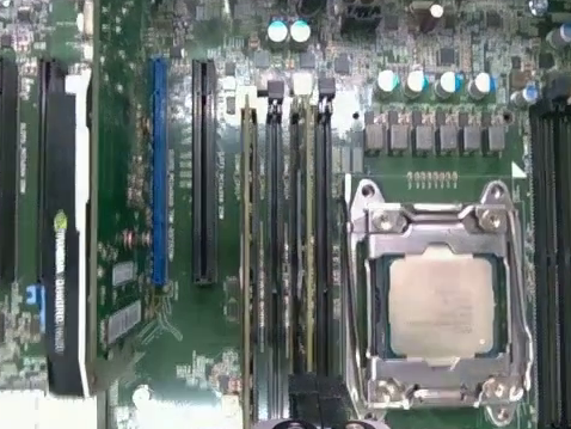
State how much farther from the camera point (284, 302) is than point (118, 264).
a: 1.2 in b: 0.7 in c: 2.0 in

c

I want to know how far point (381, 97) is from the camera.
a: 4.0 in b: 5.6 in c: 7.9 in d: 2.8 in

c

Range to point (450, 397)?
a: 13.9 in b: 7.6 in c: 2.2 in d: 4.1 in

b

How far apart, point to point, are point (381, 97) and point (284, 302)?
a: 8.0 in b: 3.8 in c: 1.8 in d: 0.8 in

b

